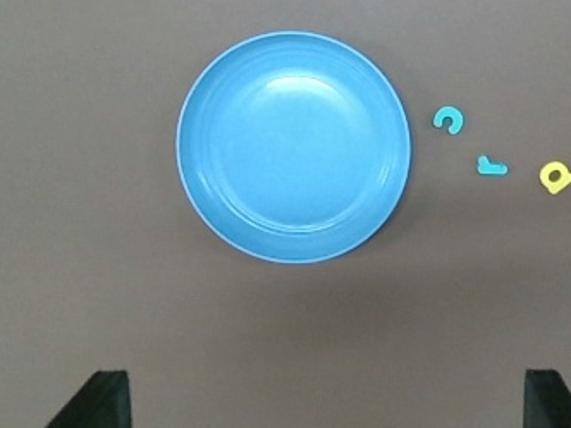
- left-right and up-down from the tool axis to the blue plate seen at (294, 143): left by 0.06 m, then up by 0.02 m
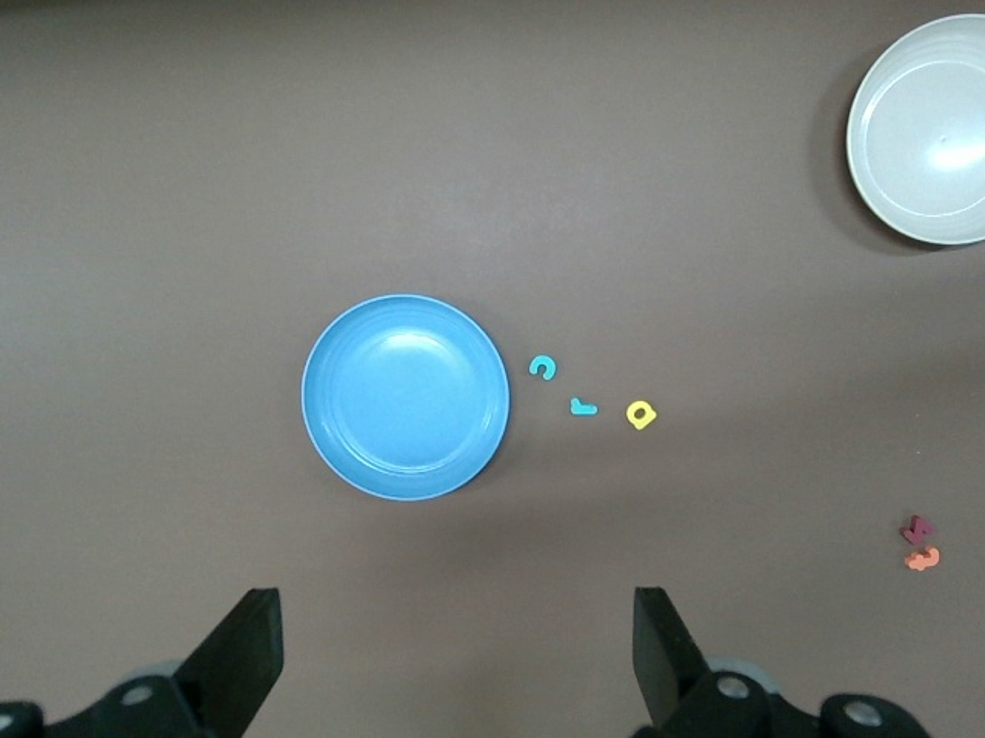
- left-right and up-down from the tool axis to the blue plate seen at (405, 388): left by 0.08 m, then up by 0.01 m
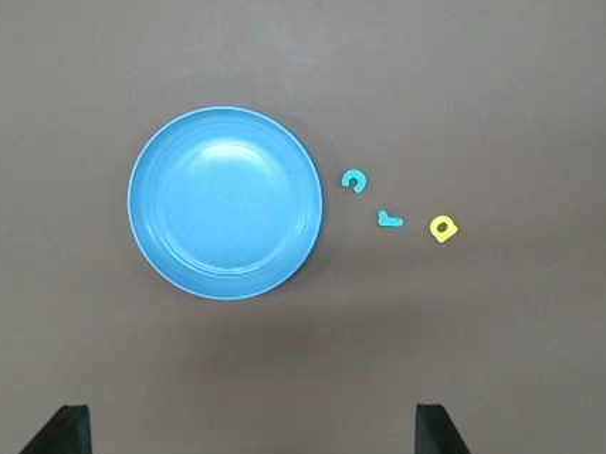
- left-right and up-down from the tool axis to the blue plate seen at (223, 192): left by 0.06 m, then up by 0.04 m
